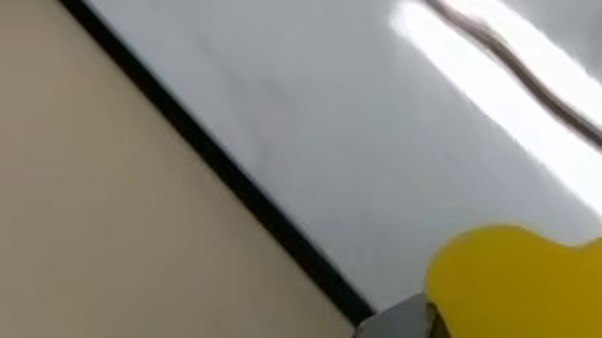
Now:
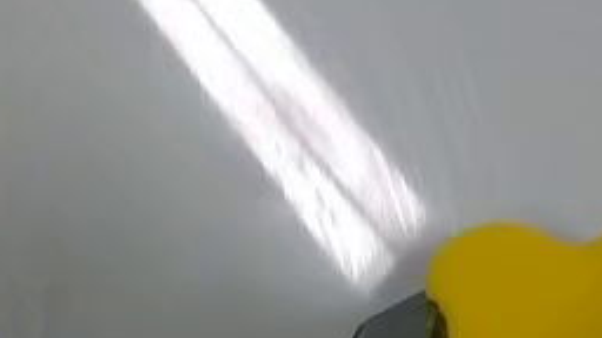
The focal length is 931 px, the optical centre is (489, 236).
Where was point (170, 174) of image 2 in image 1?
[435, 153]
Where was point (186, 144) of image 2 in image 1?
[441, 132]
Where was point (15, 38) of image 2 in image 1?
[328, 90]
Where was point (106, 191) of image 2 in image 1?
[399, 172]
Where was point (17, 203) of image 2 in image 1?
[350, 190]
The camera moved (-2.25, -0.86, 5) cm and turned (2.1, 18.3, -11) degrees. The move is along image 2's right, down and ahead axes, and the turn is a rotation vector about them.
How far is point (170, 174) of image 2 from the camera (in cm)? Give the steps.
Match in image 1: (435, 153)
Lens distortion: small
Corrected for the turn = (435, 153) rotated by (-2.1, -18.3, 11) degrees = (138, 143)
Parallax in x = 138 - 170 = -32 px
Pixels from centre = 138 - 489 = -351 px
Depth = (focal length * move right - pixels from centre * move ahead) / parallax = (931 * (-2.25) - (-351) * 5) / (-32) = (-2094.75 - (-1755)) / (-32) = -339.75 / (-32) = 10.6 cm
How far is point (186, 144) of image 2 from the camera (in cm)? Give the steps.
Match in image 1: (441, 132)
Lens distortion: small
Corrected for the turn = (441, 132) rotated by (-2.1, -18.3, 11) degrees = (149, 123)
Parallax in x = 149 - 186 = -37 px
Pixels from centre = 149 - 489 = -340 px
Depth = (focal length * move right - pixels from centre * move ahead) / parallax = (931 * (-2.25) - (-340) * 5) / (-37) = (-2094.75 - (-1700)) / (-37) = -394.75 / (-37) = 10.7 cm
